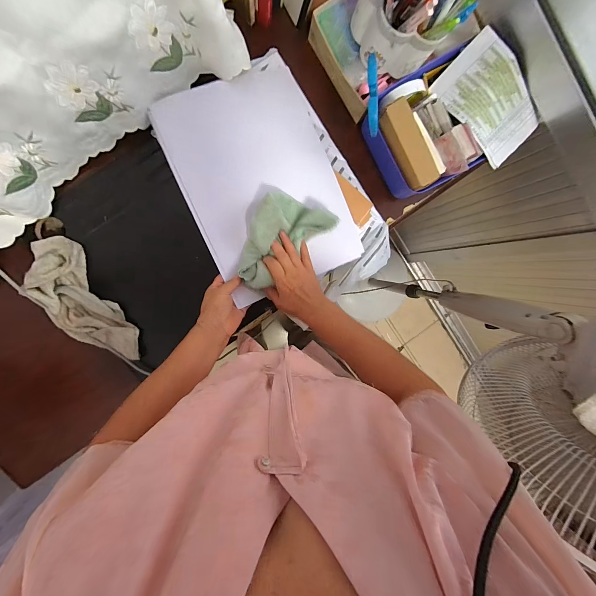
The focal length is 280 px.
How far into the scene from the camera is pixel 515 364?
0.517 metres

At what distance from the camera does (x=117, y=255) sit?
0.539m

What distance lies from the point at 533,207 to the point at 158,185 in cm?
80.1

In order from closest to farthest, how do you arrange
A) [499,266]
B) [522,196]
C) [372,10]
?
[372,10] < [522,196] < [499,266]

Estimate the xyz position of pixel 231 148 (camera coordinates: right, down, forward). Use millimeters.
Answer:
(-121, -271, 514)

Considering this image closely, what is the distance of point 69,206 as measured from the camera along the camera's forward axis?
515 millimetres

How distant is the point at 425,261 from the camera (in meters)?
1.316

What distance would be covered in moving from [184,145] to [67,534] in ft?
1.689

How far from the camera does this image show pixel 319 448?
0.769ft

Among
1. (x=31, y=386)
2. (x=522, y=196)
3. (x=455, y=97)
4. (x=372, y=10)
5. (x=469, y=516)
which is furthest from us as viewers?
(x=522, y=196)

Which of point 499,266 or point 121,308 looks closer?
point 121,308

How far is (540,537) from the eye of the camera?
7.47 inches

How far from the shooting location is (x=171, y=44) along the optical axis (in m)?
0.431

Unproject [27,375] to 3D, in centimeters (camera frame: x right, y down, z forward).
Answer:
(-53.8, 15.5, 56.5)

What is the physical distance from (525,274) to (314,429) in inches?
39.41

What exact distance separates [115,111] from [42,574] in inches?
22.21

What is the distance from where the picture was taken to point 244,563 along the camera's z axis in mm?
167

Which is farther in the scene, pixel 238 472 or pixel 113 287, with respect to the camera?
pixel 113 287

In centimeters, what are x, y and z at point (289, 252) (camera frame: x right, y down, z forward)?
(-1.5, -8.0, 49.8)

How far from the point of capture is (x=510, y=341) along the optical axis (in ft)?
1.873

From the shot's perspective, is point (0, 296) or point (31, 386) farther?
point (31, 386)

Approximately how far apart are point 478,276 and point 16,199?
1336 mm

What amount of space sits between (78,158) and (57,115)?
0.254 feet
